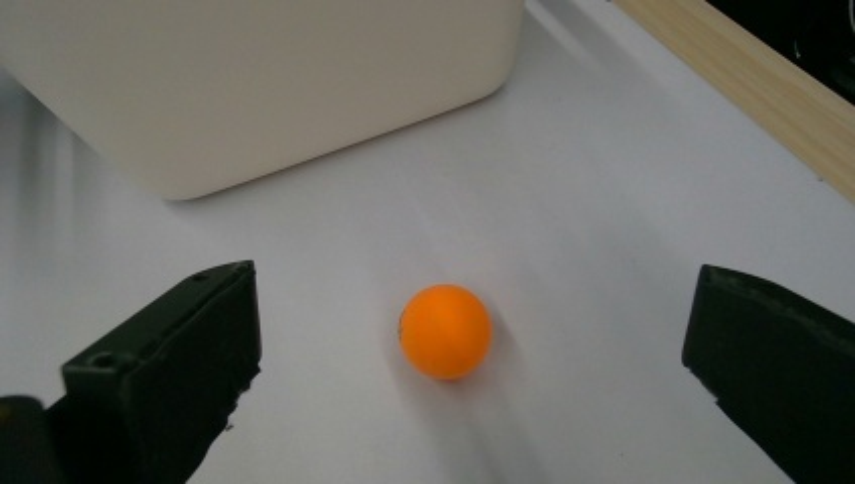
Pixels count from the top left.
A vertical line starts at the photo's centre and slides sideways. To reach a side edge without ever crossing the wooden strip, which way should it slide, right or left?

left

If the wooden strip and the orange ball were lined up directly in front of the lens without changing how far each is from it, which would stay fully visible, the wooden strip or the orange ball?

the orange ball

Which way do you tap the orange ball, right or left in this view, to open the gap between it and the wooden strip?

left

